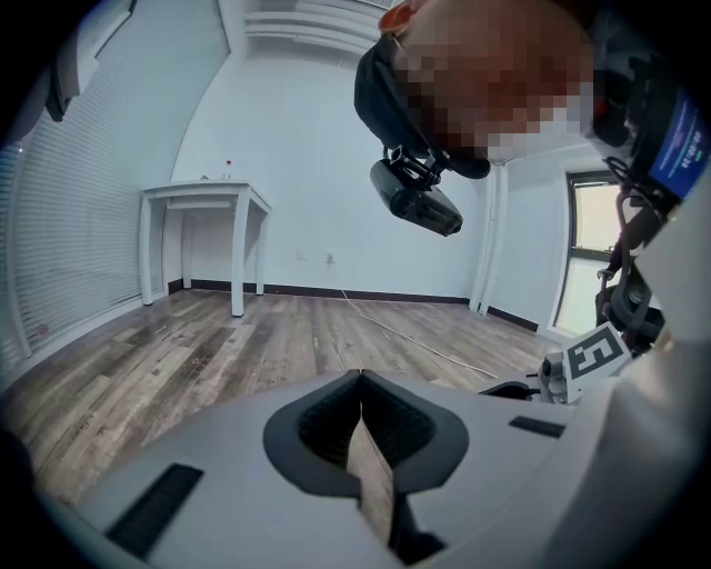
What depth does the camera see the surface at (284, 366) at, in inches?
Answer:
21 inches
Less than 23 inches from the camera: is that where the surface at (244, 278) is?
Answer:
no
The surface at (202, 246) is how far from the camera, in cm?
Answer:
112 centimetres
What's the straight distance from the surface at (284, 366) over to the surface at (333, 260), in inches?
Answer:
42 inches
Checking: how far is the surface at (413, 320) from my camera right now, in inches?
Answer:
48 inches
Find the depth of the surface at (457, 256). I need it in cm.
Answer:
185 centimetres
